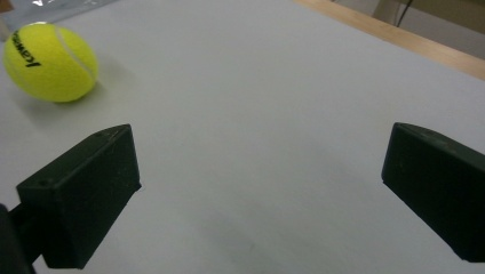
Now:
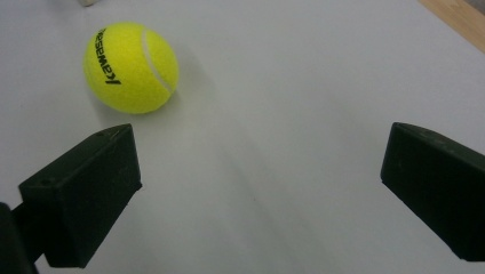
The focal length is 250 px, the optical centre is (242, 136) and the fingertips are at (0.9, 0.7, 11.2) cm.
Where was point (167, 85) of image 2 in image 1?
[86, 67]
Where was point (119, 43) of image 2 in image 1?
[34, 33]
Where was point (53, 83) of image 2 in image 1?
out of view
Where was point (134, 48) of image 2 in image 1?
[49, 35]
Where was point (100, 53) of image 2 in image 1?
[17, 43]
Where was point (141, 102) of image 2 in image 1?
[64, 82]
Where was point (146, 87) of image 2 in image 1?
[65, 66]
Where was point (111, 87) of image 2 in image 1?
[32, 69]
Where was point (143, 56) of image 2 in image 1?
[58, 41]
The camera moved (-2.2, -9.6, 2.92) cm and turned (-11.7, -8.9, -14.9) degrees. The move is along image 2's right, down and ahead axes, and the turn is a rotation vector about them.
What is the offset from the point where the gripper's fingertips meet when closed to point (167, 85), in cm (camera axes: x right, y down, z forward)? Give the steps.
Match in image 1: (86, 67)
Lens distortion: small
Corrected for the turn = (86, 67) rotated by (11.7, 8.9, 14.9) degrees = (153, -19)
Shift in y = -19 - 85 = -104 px
Pixels from centre = -19 - 136 = -155 px
Depth = (focal length * move down - pixels from centre * move ahead) / shift = (250 * (-9.6) - (-155) * 2.92) / (-104) = (-2400 - (-452.6)) / (-104) = -1947.4 / (-104) = 18.7 cm
Right of the camera = (x - centre x) * depth / focal length = (167 - 242) * 18.7 / 250 = -5.6 cm
Down from the camera = (y - centre y) * depth / focal length = (85 - 136) * 18.7 / 250 = -3.8 cm
From the fingertips = (right, down, depth) - fingertips = (-5.6, -3.8, 18.7) - (0.9, 0.7, 11.2) = (-6.5, -4.5, 7.5) cm
Is that point where the fingertips would close? no
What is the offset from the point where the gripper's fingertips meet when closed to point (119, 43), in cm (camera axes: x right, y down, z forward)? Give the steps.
Match in image 1: (34, 33)
Lens distortion: small
Corrected for the turn = (34, 33) rotated by (11.7, 8.9, 14.9) degrees = (110, -66)
Shift in y = -66 - 43 = -109 px
Pixels from centre = -66 - 136 = -202 px
Depth = (focal length * move down - pixels from centre * move ahead) / shift = (250 * (-9.6) - (-202) * 2.92) / (-109) = (-2400 - (-589.84)) / (-109) = -1810.16 / (-109) = 16.6 cm
Right of the camera = (x - centre x) * depth / focal length = (119 - 242) * 16.6 / 250 = -8.2 cm
Down from the camera = (y - centre y) * depth / focal length = (43 - 136) * 16.6 / 250 = -6.2 cm
From the fingertips = (right, down, depth) - fingertips = (-8.2, -6.2, 16.6) - (0.9, 0.7, 11.2) = (-9.1, -6.9, 5.4) cm
Is that point where the fingertips would close? no
